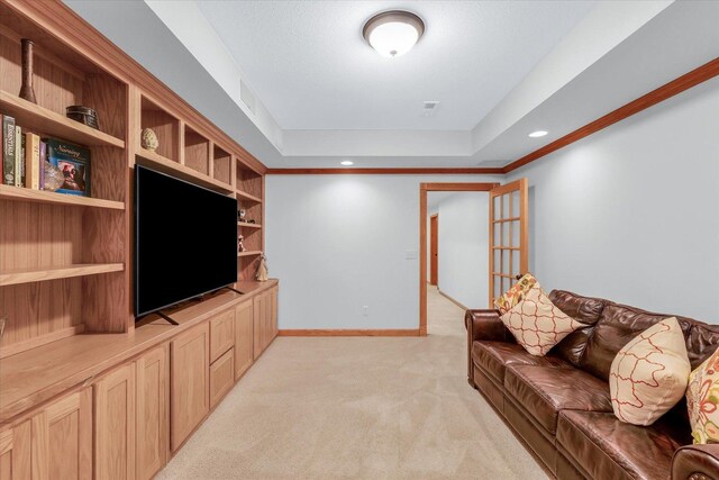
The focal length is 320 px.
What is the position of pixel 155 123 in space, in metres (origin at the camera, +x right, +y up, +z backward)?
(-1.50, 0.86, -2.35)

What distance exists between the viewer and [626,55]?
1.79 m

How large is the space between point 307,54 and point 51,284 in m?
2.08

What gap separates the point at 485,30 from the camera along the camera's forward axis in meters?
2.05

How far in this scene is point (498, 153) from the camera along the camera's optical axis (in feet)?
12.6

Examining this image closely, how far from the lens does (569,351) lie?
2.37 m

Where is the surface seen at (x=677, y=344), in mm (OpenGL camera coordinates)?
(1594, -523, -1605)

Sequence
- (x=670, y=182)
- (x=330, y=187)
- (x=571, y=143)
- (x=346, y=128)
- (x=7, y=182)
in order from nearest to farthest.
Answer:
(x=7, y=182)
(x=670, y=182)
(x=571, y=143)
(x=346, y=128)
(x=330, y=187)

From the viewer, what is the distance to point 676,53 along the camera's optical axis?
1758mm

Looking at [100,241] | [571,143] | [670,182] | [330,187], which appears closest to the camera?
[100,241]

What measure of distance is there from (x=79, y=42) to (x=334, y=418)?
272cm

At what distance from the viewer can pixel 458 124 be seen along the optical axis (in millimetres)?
3754

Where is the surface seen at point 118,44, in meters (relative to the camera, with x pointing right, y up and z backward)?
(-1.23, 0.99, -1.63)

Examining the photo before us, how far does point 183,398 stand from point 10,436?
1.08 m

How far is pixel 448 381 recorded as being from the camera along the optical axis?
308cm

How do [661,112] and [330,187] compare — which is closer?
[661,112]

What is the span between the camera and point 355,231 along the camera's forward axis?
4613 mm

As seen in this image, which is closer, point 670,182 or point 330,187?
point 670,182

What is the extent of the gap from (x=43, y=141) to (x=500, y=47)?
2.72 meters

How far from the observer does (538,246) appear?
3742 mm

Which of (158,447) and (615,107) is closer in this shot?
(158,447)

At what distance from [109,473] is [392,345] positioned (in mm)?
3128

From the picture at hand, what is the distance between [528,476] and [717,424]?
1.00 metres
